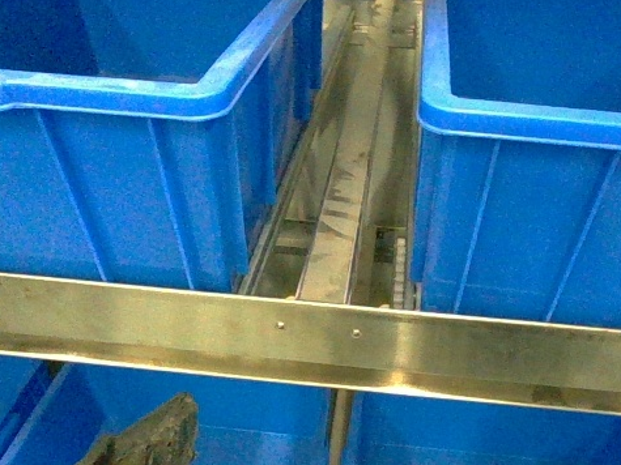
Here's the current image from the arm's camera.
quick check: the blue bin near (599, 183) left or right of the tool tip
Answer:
right
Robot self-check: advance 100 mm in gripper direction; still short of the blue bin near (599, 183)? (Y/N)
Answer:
Y.
